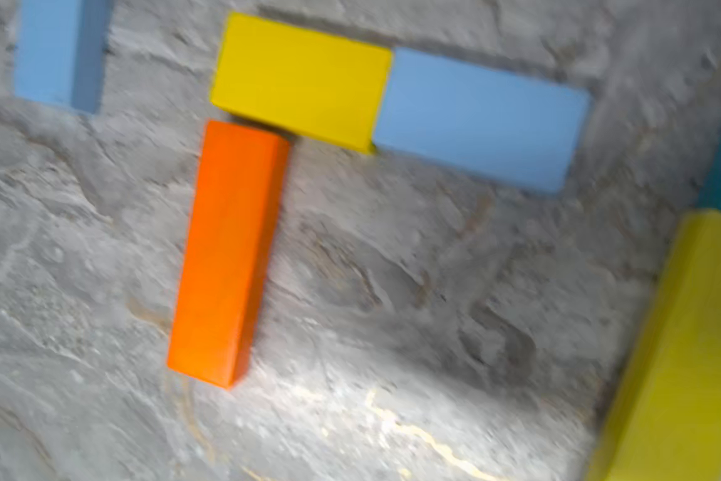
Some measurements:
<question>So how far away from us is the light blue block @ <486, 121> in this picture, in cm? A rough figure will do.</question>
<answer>around 13 cm</answer>
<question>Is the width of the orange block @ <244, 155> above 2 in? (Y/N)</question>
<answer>N</answer>
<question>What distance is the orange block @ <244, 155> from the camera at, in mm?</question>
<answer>around 149 mm</answer>
